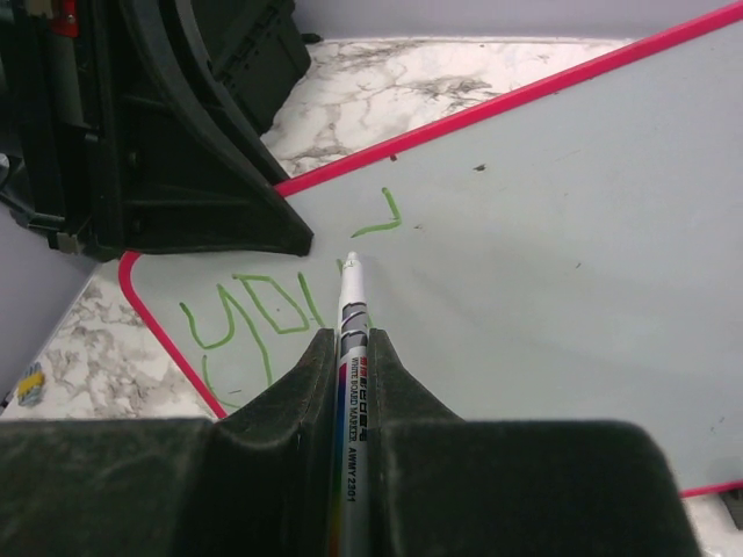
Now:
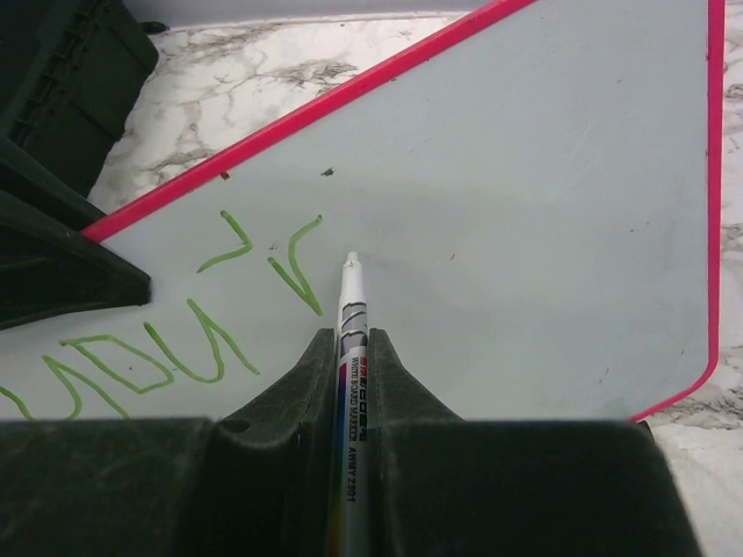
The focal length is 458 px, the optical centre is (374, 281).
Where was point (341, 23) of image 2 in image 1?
[481, 44]
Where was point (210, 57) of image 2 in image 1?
[356, 67]
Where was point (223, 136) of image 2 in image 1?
[356, 136]
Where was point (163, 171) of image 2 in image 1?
[299, 161]
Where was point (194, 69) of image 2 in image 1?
[340, 76]
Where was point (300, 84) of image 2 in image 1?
[434, 96]
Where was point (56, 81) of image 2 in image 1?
[230, 76]
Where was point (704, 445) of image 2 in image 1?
out of view
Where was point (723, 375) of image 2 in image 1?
out of view
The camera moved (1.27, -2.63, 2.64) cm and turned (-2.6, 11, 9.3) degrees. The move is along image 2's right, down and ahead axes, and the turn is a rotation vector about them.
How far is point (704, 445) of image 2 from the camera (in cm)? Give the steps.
Same point in image 1: out of view, so can't triangulate
Depth ≈ 31.0 cm
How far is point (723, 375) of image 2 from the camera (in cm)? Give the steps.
Same point in image 1: out of view, so can't triangulate
Depth ≈ 32.1 cm
